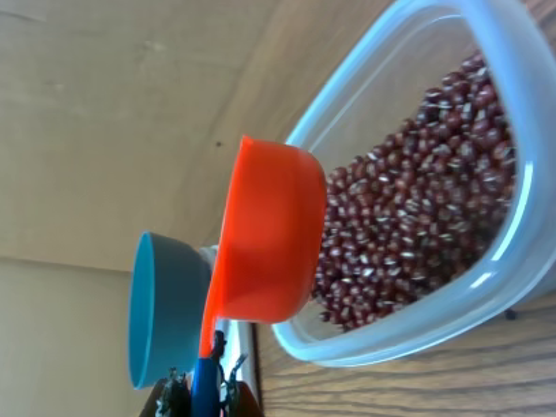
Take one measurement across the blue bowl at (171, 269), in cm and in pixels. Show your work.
True size ≈ 14.0 cm
Edges: (152, 383), (177, 241)
Apparent size = √((177 − 152)² + (383 − 241)²) = 144 px
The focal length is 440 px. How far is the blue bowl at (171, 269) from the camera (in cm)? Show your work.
Distance from the camera = focal length × true size ÷ apparent size = 440 × 14.0 ÷ 144 = 42.8 cm
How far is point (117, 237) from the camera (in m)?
1.054
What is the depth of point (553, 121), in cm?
10.7
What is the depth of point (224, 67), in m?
0.558
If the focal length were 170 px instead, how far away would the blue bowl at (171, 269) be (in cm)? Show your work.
Distance from the camera = focal length × true size ÷ apparent size = 170 × 14.0 ÷ 144 = 16.5 cm
